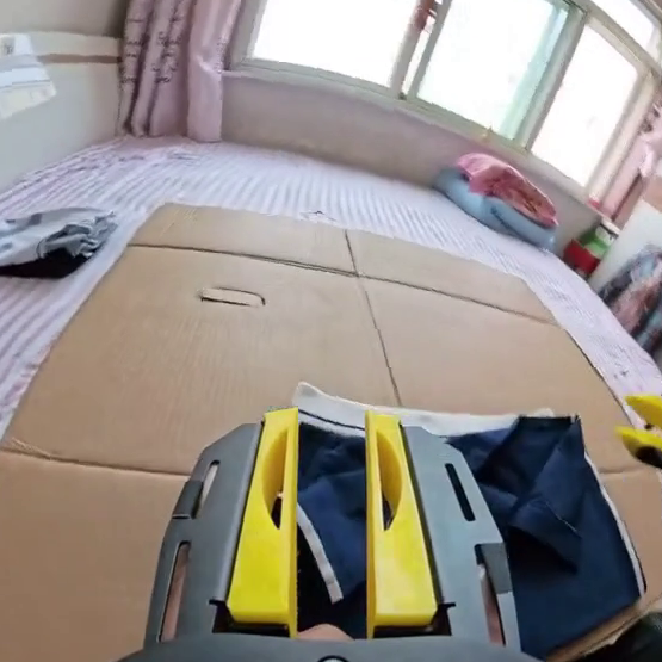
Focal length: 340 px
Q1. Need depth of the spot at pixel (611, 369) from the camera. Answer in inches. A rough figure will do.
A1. Approximately 59 inches.

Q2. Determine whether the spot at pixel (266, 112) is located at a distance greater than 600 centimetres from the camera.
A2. No.

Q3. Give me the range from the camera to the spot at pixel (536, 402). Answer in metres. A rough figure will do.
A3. Approximately 0.96 metres.

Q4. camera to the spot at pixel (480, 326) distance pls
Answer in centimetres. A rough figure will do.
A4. Approximately 124 centimetres.

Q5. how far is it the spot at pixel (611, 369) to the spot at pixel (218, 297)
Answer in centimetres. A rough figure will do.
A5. Approximately 196 centimetres.

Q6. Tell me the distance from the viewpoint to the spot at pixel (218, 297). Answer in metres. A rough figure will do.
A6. Approximately 0.95 metres.

